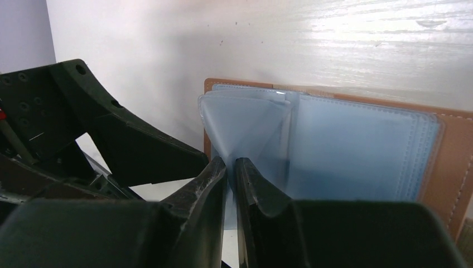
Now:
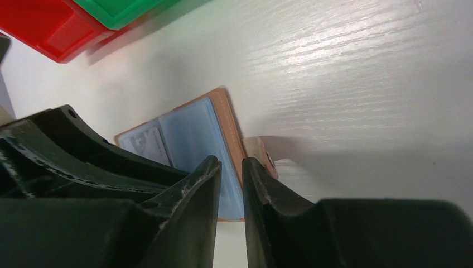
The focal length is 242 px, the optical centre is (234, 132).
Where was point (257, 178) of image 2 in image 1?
on the gripper
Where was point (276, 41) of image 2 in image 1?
out of view
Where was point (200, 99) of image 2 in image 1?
[387, 107]
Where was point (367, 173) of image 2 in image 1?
out of view
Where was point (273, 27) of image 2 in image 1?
out of view
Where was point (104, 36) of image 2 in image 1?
out of view
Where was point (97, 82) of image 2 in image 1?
[181, 19]
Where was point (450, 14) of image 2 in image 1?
out of view
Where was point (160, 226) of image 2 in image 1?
on the gripper
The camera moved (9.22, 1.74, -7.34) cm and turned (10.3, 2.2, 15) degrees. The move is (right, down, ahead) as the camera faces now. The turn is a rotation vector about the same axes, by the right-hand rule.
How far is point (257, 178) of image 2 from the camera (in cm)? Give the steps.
Match in image 1: it moves with the camera, so can't triangulate
Depth: about 10.3 cm
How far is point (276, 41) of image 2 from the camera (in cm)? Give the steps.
Match in image 1: out of view, so can't triangulate
Depth: about 14.6 cm
